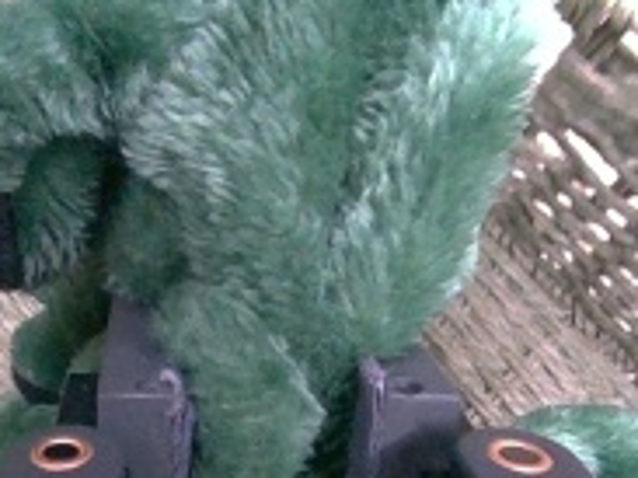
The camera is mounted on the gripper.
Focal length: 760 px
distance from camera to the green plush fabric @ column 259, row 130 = 8.4 cm
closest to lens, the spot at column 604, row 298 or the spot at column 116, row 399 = the spot at column 116, row 399
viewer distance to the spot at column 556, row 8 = 17.8 cm
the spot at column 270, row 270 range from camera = 8.6 cm
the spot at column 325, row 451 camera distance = 9.1 cm
